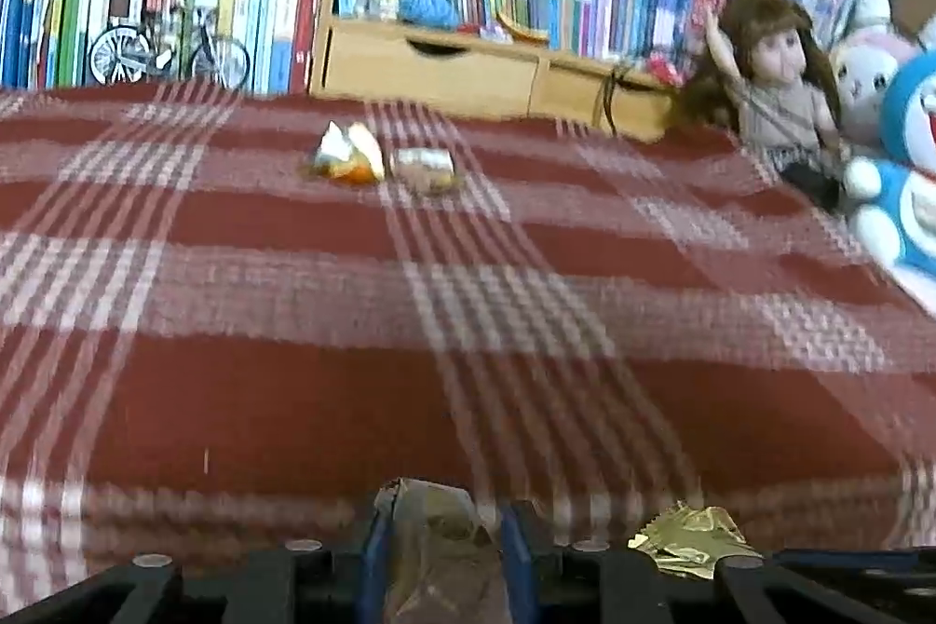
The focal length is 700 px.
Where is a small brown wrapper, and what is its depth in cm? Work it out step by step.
Location: (427, 171)
Edges: (391, 170), (455, 170)
Apparent size = 455 - 391 = 64 px
True size ≈ 4.4 cm
Depth = focal length * true size / apparent size = 700 * 4.4 / 64 = 48.1 cm
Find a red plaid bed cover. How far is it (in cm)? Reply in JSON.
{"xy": [271, 339], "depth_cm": 26.4}
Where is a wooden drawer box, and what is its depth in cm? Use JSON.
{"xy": [439, 60], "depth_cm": 70.8}
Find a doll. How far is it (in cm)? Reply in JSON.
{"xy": [774, 78], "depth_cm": 67.3}
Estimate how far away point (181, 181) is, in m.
0.391
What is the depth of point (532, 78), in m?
0.741
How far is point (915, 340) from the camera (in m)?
0.399
